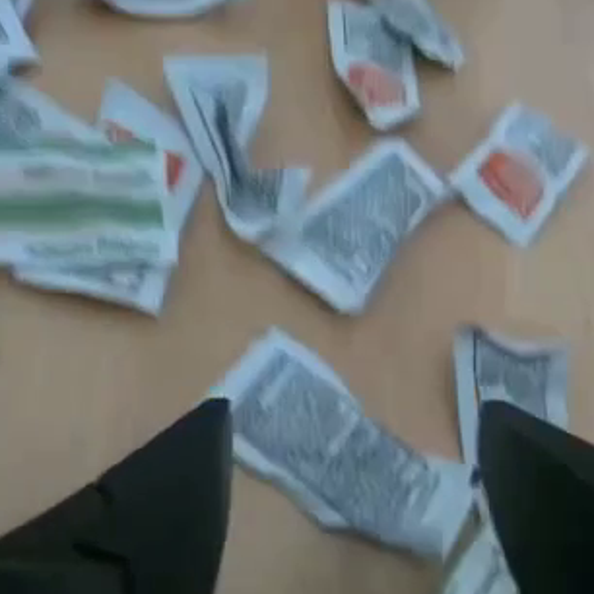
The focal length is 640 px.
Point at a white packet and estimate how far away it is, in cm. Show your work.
Position in the image: (379, 490)
Opposite edges: (228, 373), (454, 540)
Size in the image = √((454 - 228)² + (540 - 373)²) = 281 px
Physical size ≈ 6.3 cm
Distance = focal length · physical size / size in the image = 640 · 6.3 / 281 = 14.3 cm
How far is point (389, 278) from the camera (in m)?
0.173
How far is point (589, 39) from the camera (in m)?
0.279
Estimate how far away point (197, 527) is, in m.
0.088
